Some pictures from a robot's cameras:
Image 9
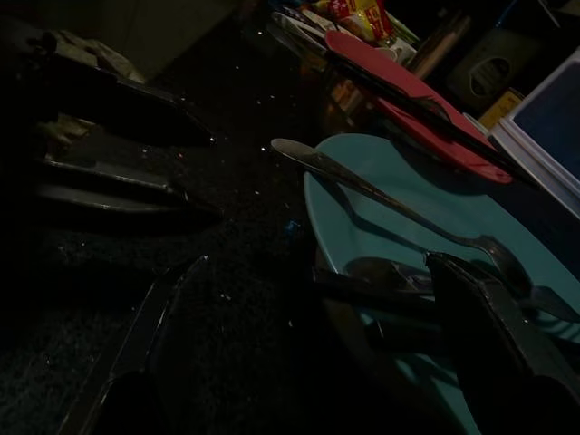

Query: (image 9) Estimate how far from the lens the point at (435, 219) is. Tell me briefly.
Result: 9.3 inches from the camera.
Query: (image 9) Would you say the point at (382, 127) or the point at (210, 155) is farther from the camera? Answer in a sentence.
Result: The point at (382, 127) is the farther one.
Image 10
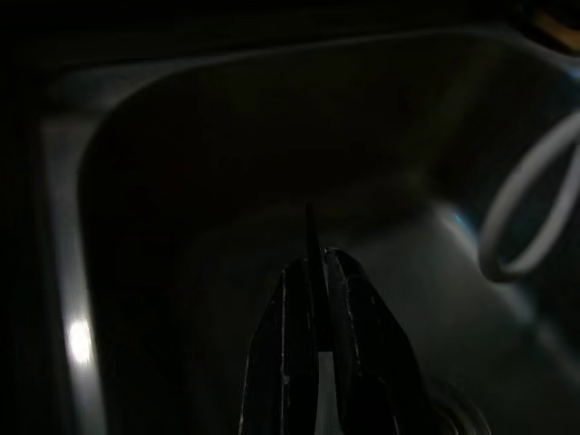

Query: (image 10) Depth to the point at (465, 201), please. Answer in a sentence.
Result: It's roughly 16.0 inches from the lens.
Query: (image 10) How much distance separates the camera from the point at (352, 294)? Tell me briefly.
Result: Somewhere near 3.1 inches.
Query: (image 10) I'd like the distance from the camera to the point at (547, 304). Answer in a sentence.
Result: I'd say 13.9 inches.
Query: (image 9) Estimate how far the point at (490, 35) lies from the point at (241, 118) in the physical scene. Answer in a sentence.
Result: I'd say 21.4 inches.
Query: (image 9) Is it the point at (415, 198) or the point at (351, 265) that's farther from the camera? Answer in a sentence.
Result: The farther one is the point at (415, 198).
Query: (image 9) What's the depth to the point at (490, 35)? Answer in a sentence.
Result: The camera is 24.5 inches from the point at (490, 35).
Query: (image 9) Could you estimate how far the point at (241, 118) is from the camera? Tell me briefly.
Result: Roughly 11.9 inches.
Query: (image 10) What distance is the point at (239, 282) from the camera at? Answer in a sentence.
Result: The camera is 14.1 inches from the point at (239, 282).
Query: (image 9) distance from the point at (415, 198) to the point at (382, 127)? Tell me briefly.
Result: 2.7 inches or so.
